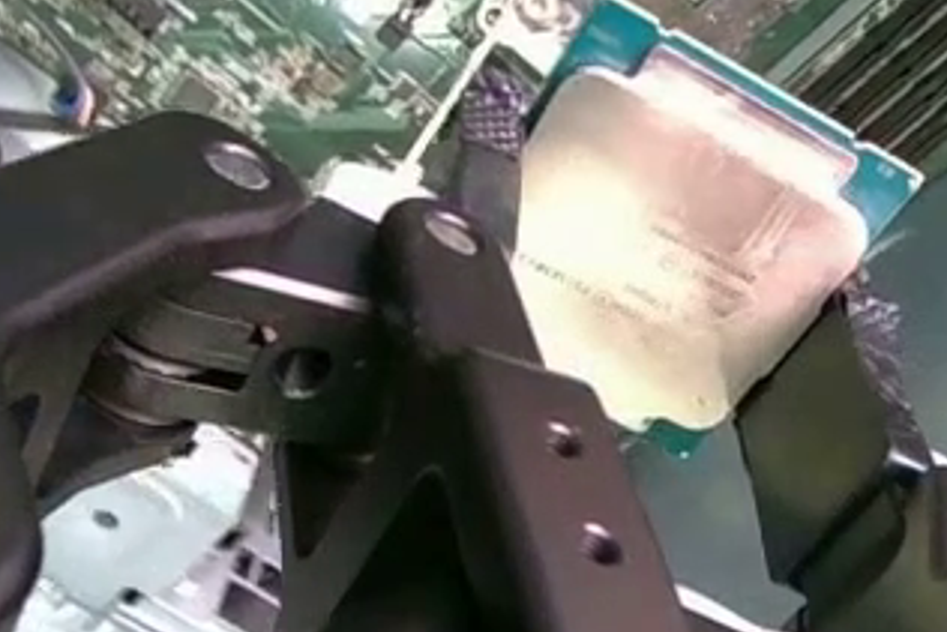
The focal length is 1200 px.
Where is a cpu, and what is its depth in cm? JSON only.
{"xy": [693, 214], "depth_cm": 14.1}
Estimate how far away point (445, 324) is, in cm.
9.7
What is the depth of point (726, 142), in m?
0.14
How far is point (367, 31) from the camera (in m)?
0.31
